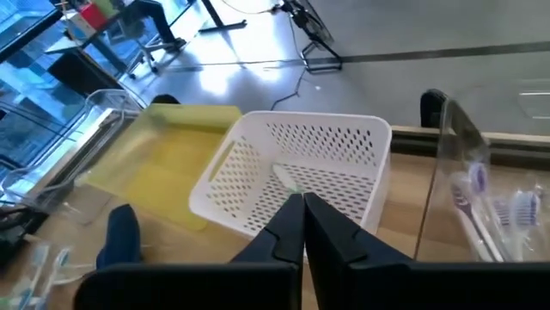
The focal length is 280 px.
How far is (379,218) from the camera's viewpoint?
0.293 m

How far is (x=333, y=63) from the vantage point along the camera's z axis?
1.940 meters

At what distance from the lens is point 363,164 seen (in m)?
0.332

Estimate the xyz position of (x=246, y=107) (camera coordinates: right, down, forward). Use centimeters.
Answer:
(-25.8, -35.7, 208.9)

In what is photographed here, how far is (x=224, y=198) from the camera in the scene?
0.347 m

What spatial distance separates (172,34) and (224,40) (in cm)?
87.7

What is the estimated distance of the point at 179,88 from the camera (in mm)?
2770

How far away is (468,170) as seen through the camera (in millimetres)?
248

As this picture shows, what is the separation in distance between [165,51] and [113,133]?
10.899 ft

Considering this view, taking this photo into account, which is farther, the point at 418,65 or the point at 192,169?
the point at 418,65

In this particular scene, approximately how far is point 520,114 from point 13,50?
13.188 feet

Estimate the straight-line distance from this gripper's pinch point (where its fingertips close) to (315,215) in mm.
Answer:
27

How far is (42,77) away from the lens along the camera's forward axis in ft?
9.472

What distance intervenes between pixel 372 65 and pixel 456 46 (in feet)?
1.521

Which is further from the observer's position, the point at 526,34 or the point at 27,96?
the point at 27,96

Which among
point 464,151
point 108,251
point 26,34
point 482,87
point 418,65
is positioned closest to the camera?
point 464,151

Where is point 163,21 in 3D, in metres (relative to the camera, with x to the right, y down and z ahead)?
(-1.434, -1.626, 3.380)

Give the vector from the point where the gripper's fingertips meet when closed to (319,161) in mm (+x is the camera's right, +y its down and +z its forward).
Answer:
(41, -10, 263)

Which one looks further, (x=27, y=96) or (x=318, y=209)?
(x=27, y=96)

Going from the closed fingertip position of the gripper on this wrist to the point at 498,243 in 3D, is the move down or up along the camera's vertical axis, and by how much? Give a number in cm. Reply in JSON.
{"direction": "down", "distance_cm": 5.3}

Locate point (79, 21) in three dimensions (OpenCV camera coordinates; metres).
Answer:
(-1.358, -0.894, 1.853)

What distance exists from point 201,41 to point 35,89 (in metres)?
1.795

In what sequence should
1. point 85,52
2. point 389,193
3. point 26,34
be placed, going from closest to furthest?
point 389,193
point 85,52
point 26,34

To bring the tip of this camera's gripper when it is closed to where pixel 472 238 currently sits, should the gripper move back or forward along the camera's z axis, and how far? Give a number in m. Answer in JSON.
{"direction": "forward", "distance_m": 0.116}

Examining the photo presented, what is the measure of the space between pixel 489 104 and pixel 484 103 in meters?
0.021

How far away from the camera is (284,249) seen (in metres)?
0.062

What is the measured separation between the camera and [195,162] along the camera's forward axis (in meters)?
0.486
